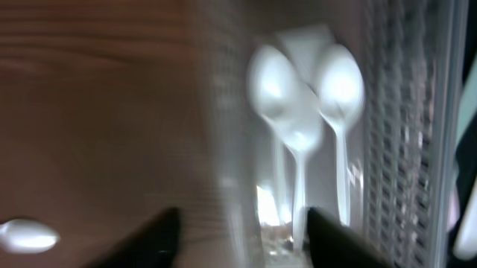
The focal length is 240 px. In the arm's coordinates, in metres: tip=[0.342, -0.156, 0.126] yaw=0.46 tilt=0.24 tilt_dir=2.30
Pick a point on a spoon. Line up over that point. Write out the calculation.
Spoon: pixel (340, 90)
Going straight down, the gripper lands at: (248, 137)
Error right in the picture ≈ 0.079 m
Error up in the picture ≈ 0.045 m
Picture right, in the arm's axes = (cos(yaw), sin(yaw)) = (cos(0.46), sin(0.46)) = (0.896, 0.444)
Picture up, in the arm's axes = (-sin(yaw), cos(yaw)) = (-0.444, 0.896)
Move = error right × picture right + error up × picture up = 0.079 × (0.896, 0.444) + 0.045 × (-0.444, 0.896) = (0.051, 0.075) m
Goal = tip + move = (0.342, -0.156) + (0.051, 0.075) = (0.393, -0.081) m
Length of the move = √(0.051² + 0.075²) = 0.091 m
Lined up before moving (within 0.02 m)? 0.091 ≥ 0.02, so no
